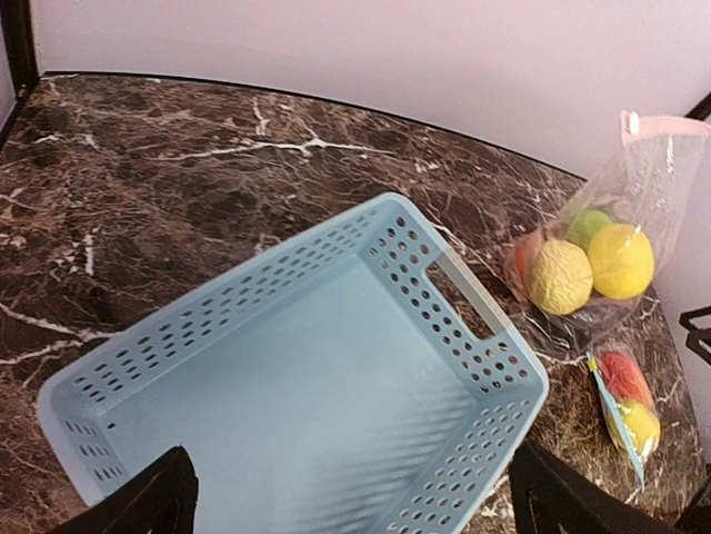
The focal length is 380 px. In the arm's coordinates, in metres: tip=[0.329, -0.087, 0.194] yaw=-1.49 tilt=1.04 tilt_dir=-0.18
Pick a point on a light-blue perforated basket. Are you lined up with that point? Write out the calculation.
Light-blue perforated basket: pixel (467, 294)
Where the gripper would land if lowered straight down: (249, 476)
Gap right in the picture ~ 0.145 m
Gap up in the picture ~ 0.135 m
Picture right, in the arm's axes = (cos(yaw), sin(yaw)) = (cos(-1.49), sin(-1.49)) = (0.081, -0.997)
Picture up, in the arm's axes = (-sin(yaw), cos(yaw)) = (0.997, 0.081)
Move = gap right * picture right + gap up * picture up = 0.145 * (0.081, -0.997) + 0.135 * (0.997, 0.081) = (0.146, -0.134) m
Goal = tip + move = (0.329, -0.087) + (0.146, -0.134) = (0.475, -0.221) m
Length of the move = sqrt(0.146**2 + (-0.134)**2) = 0.198 m
Lined up (within 0.02 m)? 0.198 >= 0.02, so no
